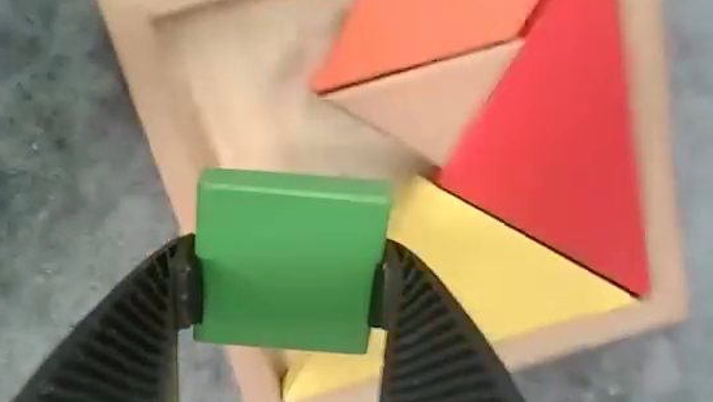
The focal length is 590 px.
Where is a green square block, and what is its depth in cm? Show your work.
Location: (290, 259)
Edges: (196, 254), (378, 268)
Span in the image = √((378 − 196)² + (268 − 254)²) = 183 px
Physical span ≈ 3.6 cm
Distance = focal length × physical span / span in the image = 590 × 3.6 / 183 = 11.6 cm
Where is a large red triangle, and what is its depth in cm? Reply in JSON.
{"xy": [565, 152], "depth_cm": 14.5}
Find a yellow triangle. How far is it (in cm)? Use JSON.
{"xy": [480, 269], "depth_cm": 15.4}
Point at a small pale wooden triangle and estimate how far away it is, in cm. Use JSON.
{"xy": [426, 101], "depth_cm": 13.9}
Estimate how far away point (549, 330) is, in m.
0.162
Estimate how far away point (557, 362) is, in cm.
17.9
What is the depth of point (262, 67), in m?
0.142
